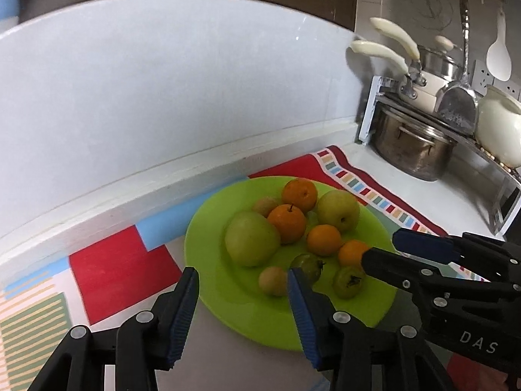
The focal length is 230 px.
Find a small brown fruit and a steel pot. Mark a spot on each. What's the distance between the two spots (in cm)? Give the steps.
Small brown fruit: pixel (273, 281), depth ≈ 18.4 cm
Steel pot: pixel (411, 147), depth ≈ 35.8 cm
Gap across the image ≈ 35.8 cm
Depth gap = 35.8 - 18.4 = 17.4 cm
Distance = √(gap across the image² + depth gap²) = √(35.8² + 17.4²) = 39.8 cm
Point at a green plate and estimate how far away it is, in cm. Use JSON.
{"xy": [215, 298], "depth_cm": 17.8}
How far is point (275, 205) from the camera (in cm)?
25.1
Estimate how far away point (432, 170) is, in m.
0.363
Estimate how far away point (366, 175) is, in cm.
36.1
